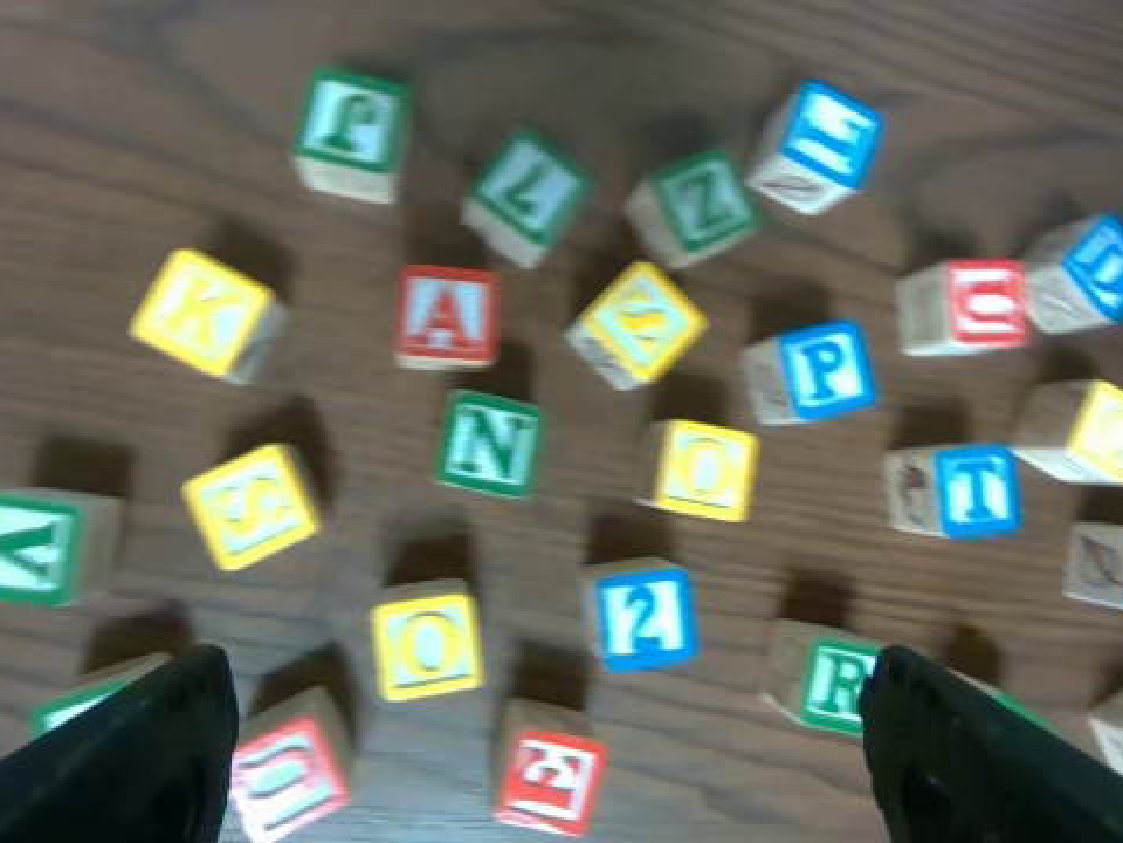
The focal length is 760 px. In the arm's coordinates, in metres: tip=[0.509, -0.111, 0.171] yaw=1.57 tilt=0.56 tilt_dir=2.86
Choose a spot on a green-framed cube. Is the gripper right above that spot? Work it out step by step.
Green-framed cube: pixel (359, 106)
Where the gripper would land: (452, 558)
Gap right in the image ≈ -0.035 m
Gap up in the image ≈ 0.143 m
Image right, in the arm's axes = (cos(yaw), sin(yaw)) = (cos(1.57), sin(1.57)) = (0.001, 1.000)
Image up, in the arm's axes = (-sin(yaw), cos(yaw)) = (-1.000, 0.001)
Move = gap right × image right + gap up × image up = -0.035 × (0.001, 1.000) + 0.143 × (-1.000, 0.001) = (-0.143, -0.035) m
New position = tip + move = (0.509, -0.111) + (-0.143, -0.035) = (0.366, -0.146) m
Length of the move = √((-0.143)² + (-0.035)²) = 0.147 m
Lined up (within 0.02 m)? 0.147 ≥ 0.02, so no
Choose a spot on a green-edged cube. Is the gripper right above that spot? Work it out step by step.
Green-edged cube: pixel (525, 200)
Where the gripper would land: (452, 558)
Gap right in the image ≈ 0.018 m
Gap up in the image ≈ 0.117 m
Image right, in the arm's axes = (cos(yaw), sin(yaw)) = (cos(1.57), sin(1.57)) = (0.001, 1.000)
Image up, in the arm's axes = (-sin(yaw), cos(yaw)) = (-1.000, 0.001)
Move = gap right × image right + gap up × image up = 0.018 × (0.001, 1.000) + 0.117 × (-1.000, 0.001) = (-0.117, 0.018) m
New position = tip + move = (0.509, -0.111) + (-0.117, 0.018) = (0.392, -0.093) m
Length of the move = √((-0.117)² + 0.018²) = 0.118 m
Lined up (within 0.02 m)? 0.118 ≥ 0.02, so no
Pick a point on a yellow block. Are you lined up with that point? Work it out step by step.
Yellow block: pixel (249, 502)
Where the gripper would land: (452, 558)
Gap right in the image ≈ -0.063 m
Gap up in the image ≈ 0.019 m
Image right, in the arm's axes = (cos(yaw), sin(yaw)) = (cos(1.57), sin(1.57)) = (0.001, 1.000)
Image up, in the arm's axes = (-sin(yaw), cos(yaw)) = (-1.000, 0.001)
Move = gap right × image right + gap up × image up = -0.063 × (0.001, 1.000) + 0.019 × (-1.000, 0.001) = (-0.019, -0.063) m
New position = tip + move = (0.509, -0.111) + (-0.019, -0.063) = (0.490, -0.174) m
Length of the move = √((-0.019)² + (-0.063)²) = 0.066 m
Lined up (within 0.02 m)? 0.066 ≥ 0.02, so no
